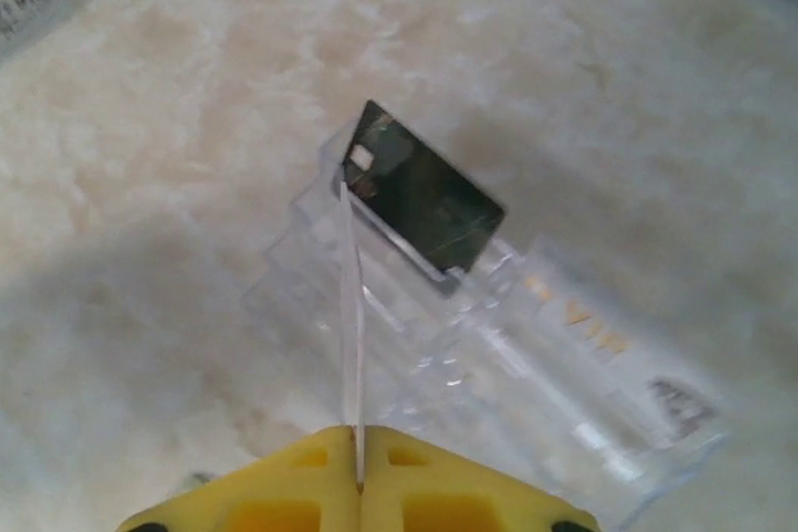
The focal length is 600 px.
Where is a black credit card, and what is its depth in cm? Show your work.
Location: (445, 219)
Edges: (387, 225), (443, 157)
Size in the image = sqrt((443 - 387)^2 + (225 - 157)^2) = 88 px
Real size: about 4.2 cm
Depth = focal length * real size / size in the image = 600 * 4.2 / 88 = 28.6 cm
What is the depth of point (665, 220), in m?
0.348
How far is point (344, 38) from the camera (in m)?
0.446
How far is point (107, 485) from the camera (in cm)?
32.3
